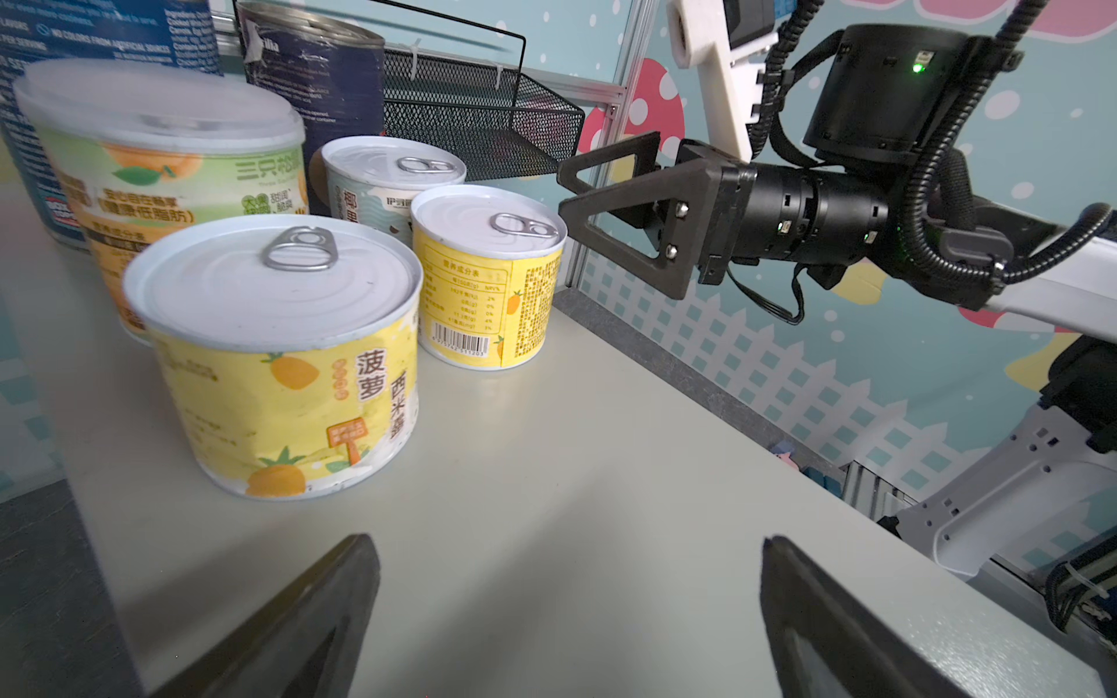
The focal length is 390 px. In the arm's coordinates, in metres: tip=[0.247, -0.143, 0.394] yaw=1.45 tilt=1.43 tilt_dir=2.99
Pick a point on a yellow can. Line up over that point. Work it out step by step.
Yellow can: pixel (277, 303)
Spot straight below the gripper: (536, 632)
Offset right in the picture ≈ -0.088 m
Offset up in the picture ≈ 0.049 m
Picture right, in the arm's axes = (cos(yaw), sin(yaw)) = (cos(1.45), sin(1.45)) = (0.121, 0.993)
Picture up, in the arm's axes = (-sin(yaw), cos(yaw)) = (-0.993, 0.121)
Move = offset right × picture right + offset up × picture up = -0.088 × (0.121, 0.993) + 0.049 × (-0.993, 0.121) = (-0.059, -0.081) m
Target = tip + move = (0.247, -0.143) + (-0.059, -0.081) = (0.188, -0.224) m
Length of the move = √((-0.059)² + (-0.081)²) = 0.100 m
Lined up already (within 0.02 m)? 0.100 ≥ 0.02, so no
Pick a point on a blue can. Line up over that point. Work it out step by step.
Blue can: pixel (130, 30)
Spot straight below the gripper: (536, 632)
Offset right in the picture ≈ -0.192 m
Offset up in the picture ≈ 0.149 m
Picture right, in the arm's axes = (cos(yaw), sin(yaw)) = (cos(1.45), sin(1.45)) = (0.121, 0.993)
Picture up, in the arm's axes = (-sin(yaw), cos(yaw)) = (-0.993, 0.121)
Move = offset right × picture right + offset up × picture up = -0.192 × (0.121, 0.993) + 0.149 × (-0.993, 0.121) = (-0.171, -0.173) m
Target = tip + move = (0.247, -0.143) + (-0.171, -0.173) = (0.076, -0.316) m
Length of the move = √((-0.171)² + (-0.173)²) = 0.243 m
Lined up already (within 0.02 m)? 0.243 ≥ 0.02, so no
